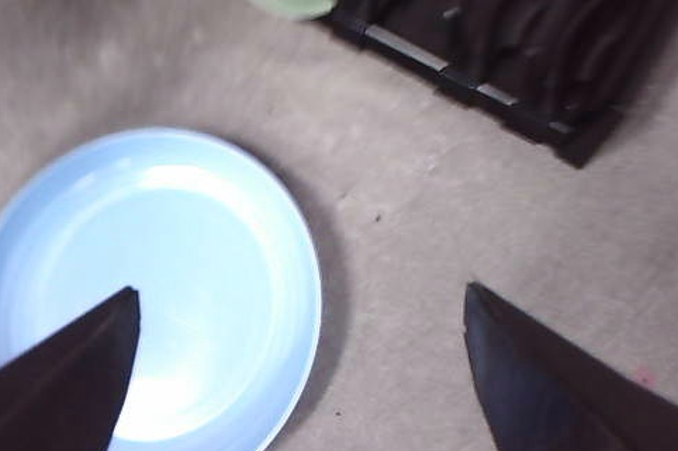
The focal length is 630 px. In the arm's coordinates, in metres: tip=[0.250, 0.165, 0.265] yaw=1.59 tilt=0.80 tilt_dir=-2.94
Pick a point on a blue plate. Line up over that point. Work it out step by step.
Blue plate: pixel (168, 212)
Going straight down, the gripper lands at: (378, 387)
Error right in the picture ≈ -0.118 m
Error up in the picture ≈ 0.095 m
Picture right, in the arm's axes = (cos(yaw), sin(yaw)) = (cos(1.59), sin(1.59)) = (-0.019, 1.000)
Picture up, in the arm's axes = (-sin(yaw), cos(yaw)) = (-1.000, -0.019)
Move = error right · picture right + error up · picture up = -0.118 · (-0.019, 1.000) + 0.095 · (-1.000, -0.019) = (-0.093, -0.120) m
Goal = tip + move = (0.250, 0.165) + (-0.093, -0.120) = (0.157, 0.045) m
Length of the move = √((-0.093)² + (-0.120)²) = 0.152 m
Already lined up (within 0.02 m)? 0.152 ≥ 0.02, so no
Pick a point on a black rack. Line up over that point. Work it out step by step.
Black rack: pixel (452, 25)
Going straight down, the gripper lands at: (378, 387)
Error right in the picture ≈ 0.050 m
Error up in the picture ≈ 0.171 m
Picture right, in the arm's axes = (cos(yaw), sin(yaw)) = (cos(1.59), sin(1.59)) = (-0.019, 1.000)
Picture up, in the arm's axes = (-sin(yaw), cos(yaw)) = (-1.000, -0.019)
Move = error right · picture right + error up · picture up = 0.050 · (-0.019, 1.000) + 0.171 · (-1.000, -0.019) = (-0.172, 0.047) m
Goal = tip + move = (0.250, 0.165) + (-0.172, 0.047) = (0.078, 0.212) m
Length of the move = √((-0.172)² + 0.047²) = 0.178 m
Already lined up (within 0.02 m)? 0.178 ≥ 0.02, so no
